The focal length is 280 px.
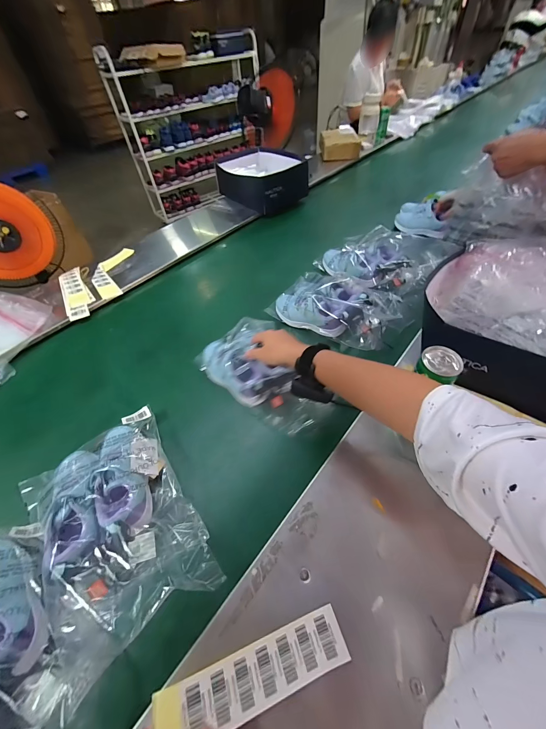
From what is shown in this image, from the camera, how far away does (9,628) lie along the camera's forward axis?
1.120 ft

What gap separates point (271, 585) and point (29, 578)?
0.34m

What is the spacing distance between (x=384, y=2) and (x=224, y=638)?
2512 mm

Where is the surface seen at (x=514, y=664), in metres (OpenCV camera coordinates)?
(0.156, 0.194, 0.179)

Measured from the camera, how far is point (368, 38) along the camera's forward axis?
1522mm

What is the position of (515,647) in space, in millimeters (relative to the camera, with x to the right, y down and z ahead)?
(156, 182, 178)

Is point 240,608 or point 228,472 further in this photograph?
point 228,472

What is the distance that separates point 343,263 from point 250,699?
840mm

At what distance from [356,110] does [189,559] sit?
2.36 meters

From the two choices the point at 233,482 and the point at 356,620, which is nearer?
the point at 356,620

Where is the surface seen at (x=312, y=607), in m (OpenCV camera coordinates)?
(0.049, 0.305, 0.349)

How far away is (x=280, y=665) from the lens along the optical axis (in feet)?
1.02

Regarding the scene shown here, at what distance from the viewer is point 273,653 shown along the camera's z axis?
31.5cm

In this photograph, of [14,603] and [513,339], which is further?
[513,339]

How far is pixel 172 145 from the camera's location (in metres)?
2.02

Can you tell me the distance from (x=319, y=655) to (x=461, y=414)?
320 millimetres

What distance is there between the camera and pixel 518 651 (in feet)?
0.58

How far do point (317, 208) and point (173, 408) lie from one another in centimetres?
101.9

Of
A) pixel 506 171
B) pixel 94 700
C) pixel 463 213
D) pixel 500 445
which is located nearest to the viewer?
pixel 500 445

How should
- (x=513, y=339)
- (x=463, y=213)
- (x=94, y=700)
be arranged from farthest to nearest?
(x=463, y=213) → (x=513, y=339) → (x=94, y=700)

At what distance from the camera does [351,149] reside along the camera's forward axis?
1.35m

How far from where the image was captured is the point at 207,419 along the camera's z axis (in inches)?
22.79

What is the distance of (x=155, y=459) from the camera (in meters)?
0.49
